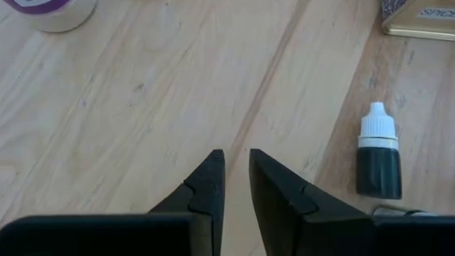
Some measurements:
which way vertically in the image should the gripper go to back away from the small dark bottle, down or up? up
Should the gripper move to the right or to the left in order to pull away from the small dark bottle? left
If we drive the gripper forward 3 cm, do the fingertips go past the point where they'd be even with the small dark bottle? yes
